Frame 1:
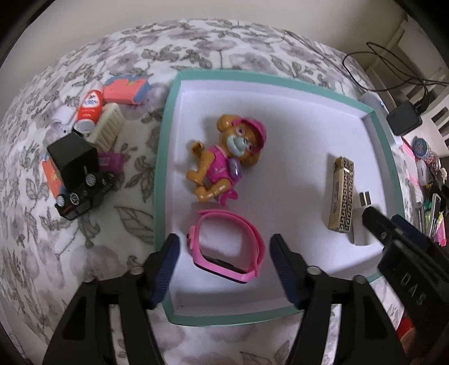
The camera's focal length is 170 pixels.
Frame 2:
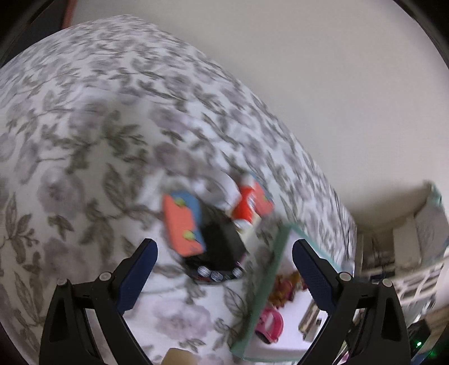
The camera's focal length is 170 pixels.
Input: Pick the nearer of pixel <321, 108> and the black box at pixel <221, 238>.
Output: The black box at pixel <221, 238>
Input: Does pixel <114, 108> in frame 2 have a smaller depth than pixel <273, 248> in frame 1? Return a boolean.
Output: False
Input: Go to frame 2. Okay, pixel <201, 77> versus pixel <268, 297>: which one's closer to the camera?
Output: Pixel <268, 297>
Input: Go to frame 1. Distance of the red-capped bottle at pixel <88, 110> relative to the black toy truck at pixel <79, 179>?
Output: Approximately 6.9 cm
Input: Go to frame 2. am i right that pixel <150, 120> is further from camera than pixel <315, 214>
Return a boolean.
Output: False
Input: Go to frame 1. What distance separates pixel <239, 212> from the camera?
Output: Approximately 14.7 cm
